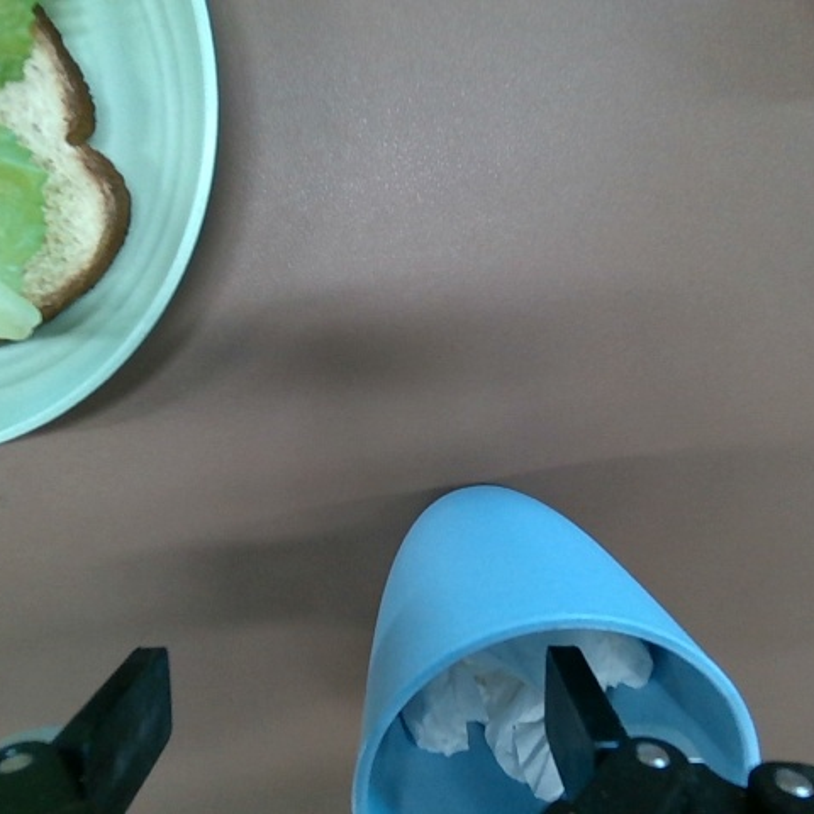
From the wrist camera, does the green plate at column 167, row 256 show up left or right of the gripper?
For alignment with the green plate at column 167, row 256, the direction of travel is left.
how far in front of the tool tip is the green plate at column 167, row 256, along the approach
Counting only the direction the gripper points, the green plate at column 167, row 256 is ahead of the jaw tips by 2.1 cm.
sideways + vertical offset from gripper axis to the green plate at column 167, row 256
The in-plane displacement from the gripper axis to the green plate at column 167, row 256 amounts to 5.3 cm to the left and 10.3 cm up.
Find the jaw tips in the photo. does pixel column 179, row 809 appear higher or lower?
In the photo, pixel column 179, row 809 appears lower than the jaw tips.
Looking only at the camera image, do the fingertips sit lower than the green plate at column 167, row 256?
Yes.
